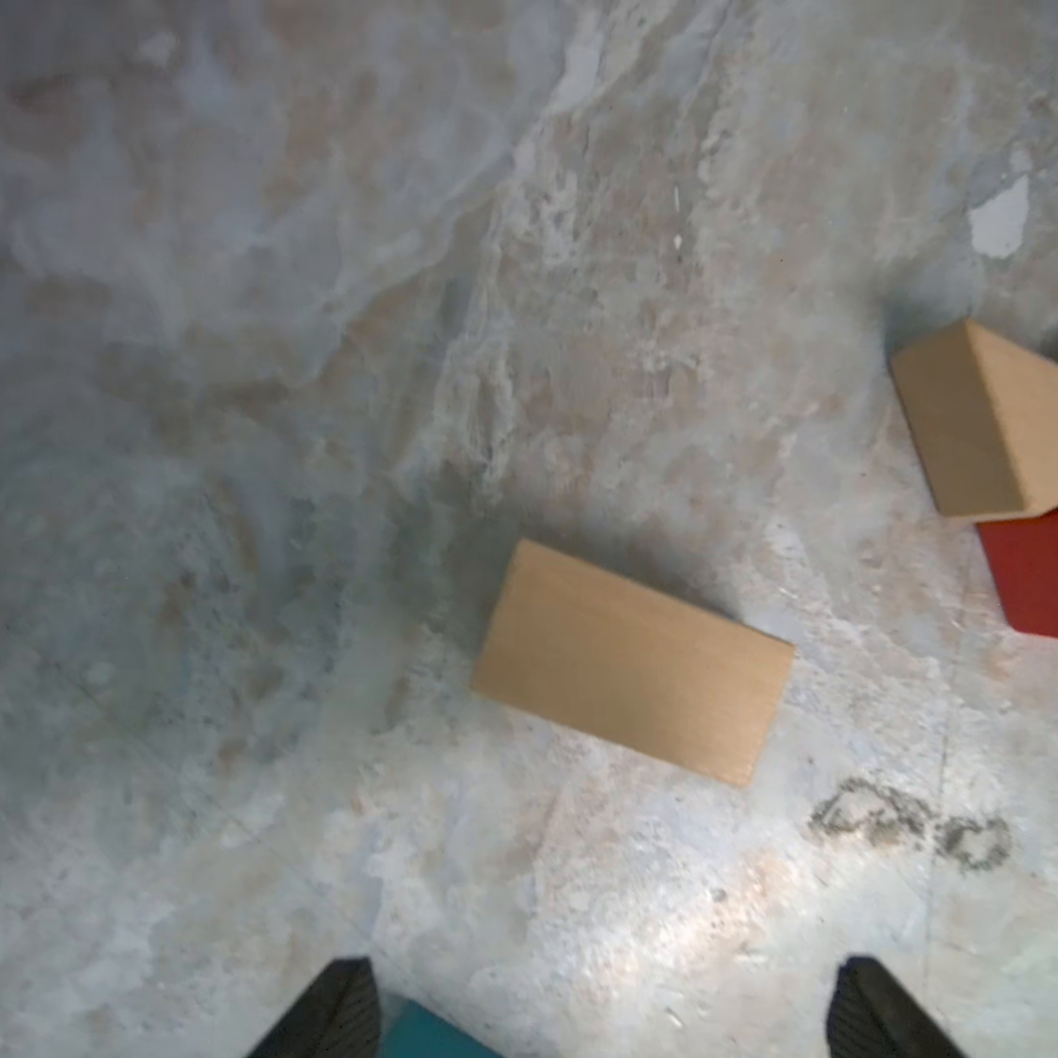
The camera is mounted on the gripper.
If the tan wedges is handed over to where the tan bar sits, which way does it travel in the image, right or left? left
If the tan bar's image x-coordinate (increasing rightward) were mistakenly reported using the tan wedges's, would the value be too large or too small? too large
